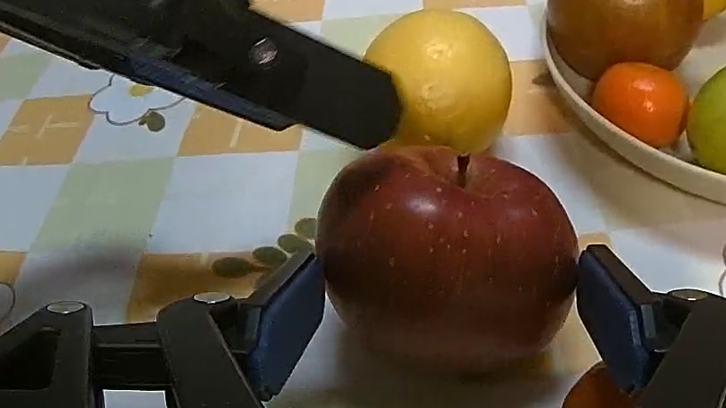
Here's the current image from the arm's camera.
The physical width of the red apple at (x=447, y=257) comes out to 6 cm.
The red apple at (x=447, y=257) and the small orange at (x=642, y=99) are 13 cm apart.
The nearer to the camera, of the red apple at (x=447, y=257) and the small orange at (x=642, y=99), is the red apple.
